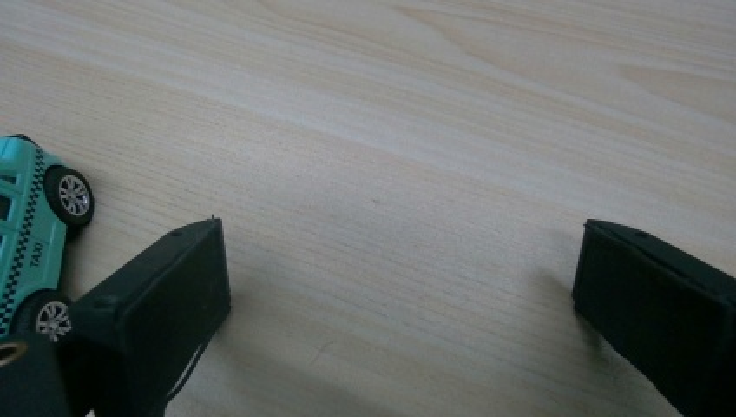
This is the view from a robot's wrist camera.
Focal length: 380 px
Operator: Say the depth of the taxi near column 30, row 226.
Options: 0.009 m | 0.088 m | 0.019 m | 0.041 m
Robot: 0.088 m
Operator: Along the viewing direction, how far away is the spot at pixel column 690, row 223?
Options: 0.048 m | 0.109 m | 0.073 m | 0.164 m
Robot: 0.109 m
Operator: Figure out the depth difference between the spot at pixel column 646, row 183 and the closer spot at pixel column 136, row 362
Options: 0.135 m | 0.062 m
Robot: 0.062 m
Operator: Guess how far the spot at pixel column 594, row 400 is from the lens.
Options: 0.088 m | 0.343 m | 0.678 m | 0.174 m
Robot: 0.088 m
